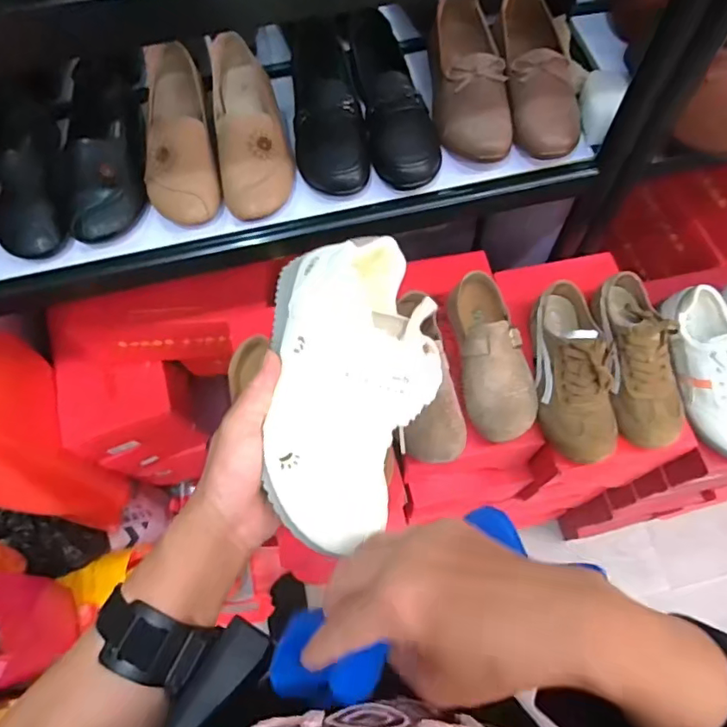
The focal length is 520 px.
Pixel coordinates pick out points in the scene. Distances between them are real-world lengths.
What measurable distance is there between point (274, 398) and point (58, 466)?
2.221 feet

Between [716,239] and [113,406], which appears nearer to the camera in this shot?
[716,239]

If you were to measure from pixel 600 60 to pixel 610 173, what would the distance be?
170mm

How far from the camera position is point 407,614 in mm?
233

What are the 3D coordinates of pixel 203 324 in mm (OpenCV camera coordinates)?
(-264, -65, 878)

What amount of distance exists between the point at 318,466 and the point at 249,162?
40.7 centimetres

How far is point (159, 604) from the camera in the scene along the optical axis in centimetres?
31.7

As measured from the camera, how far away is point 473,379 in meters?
0.653

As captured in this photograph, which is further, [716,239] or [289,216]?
[716,239]

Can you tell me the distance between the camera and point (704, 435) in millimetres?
674

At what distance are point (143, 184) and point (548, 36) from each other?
20.73 inches

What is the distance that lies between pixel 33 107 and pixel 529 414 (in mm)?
721

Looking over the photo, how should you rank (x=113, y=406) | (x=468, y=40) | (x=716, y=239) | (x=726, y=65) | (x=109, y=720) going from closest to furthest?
1. (x=109, y=720)
2. (x=726, y=65)
3. (x=468, y=40)
4. (x=716, y=239)
5. (x=113, y=406)

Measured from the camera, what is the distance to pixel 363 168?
2.008 feet

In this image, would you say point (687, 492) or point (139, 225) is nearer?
point (139, 225)

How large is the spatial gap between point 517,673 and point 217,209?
0.556m

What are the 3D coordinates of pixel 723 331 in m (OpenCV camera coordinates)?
(0.483, -0.043, 0.690)

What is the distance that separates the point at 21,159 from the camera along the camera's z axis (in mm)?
603

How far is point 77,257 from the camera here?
615 millimetres

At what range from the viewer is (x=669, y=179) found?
88.6cm

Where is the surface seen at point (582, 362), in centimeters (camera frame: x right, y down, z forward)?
(26.7, -0.1, 63.2)

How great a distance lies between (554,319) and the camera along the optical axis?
0.716 meters

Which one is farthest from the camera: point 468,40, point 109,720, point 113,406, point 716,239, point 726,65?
point 113,406
